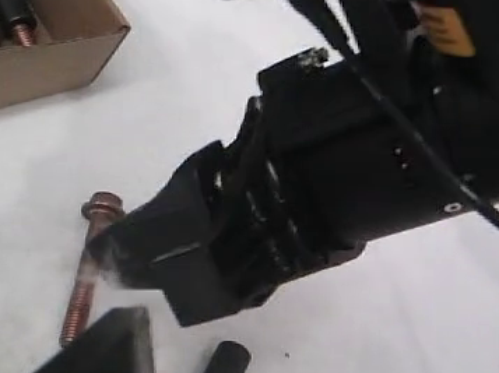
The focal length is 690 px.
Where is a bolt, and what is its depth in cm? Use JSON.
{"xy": [102, 211], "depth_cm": 32.9}
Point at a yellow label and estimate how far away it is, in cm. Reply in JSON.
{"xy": [443, 24], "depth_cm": 16.4}
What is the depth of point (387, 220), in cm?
21.0
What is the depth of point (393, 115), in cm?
18.6
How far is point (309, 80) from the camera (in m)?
0.218
